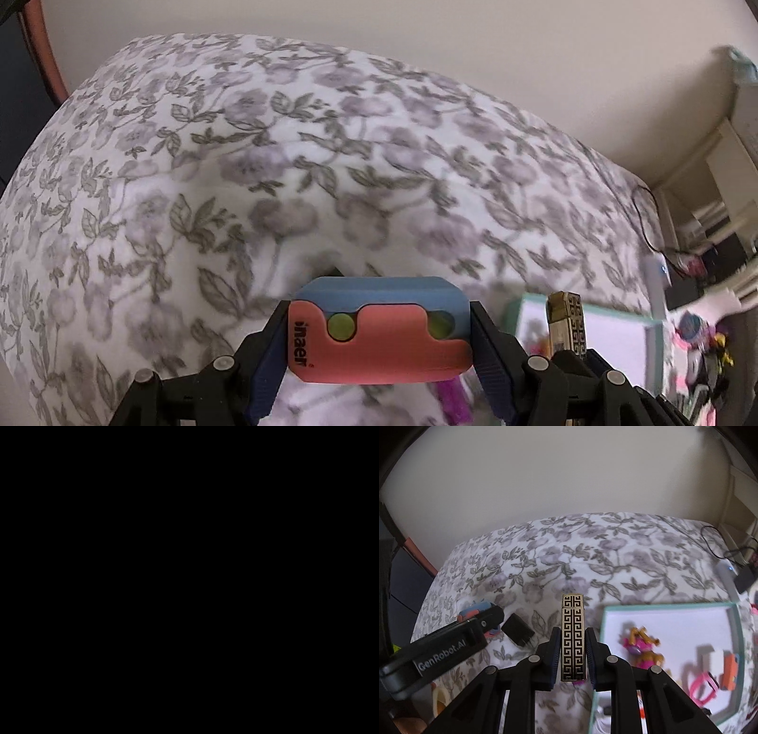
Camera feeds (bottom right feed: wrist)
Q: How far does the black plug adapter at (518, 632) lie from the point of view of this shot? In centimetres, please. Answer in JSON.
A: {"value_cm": 24.1}
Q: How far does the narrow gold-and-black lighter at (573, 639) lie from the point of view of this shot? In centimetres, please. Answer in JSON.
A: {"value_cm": 11.5}
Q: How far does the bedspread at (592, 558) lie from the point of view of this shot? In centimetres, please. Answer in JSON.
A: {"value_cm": 32.0}
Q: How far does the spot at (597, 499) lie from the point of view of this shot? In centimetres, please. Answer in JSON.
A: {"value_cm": 39.3}
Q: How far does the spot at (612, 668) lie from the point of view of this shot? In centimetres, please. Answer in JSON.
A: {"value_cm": 7.0}
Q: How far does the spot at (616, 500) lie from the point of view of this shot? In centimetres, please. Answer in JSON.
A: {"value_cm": 38.0}
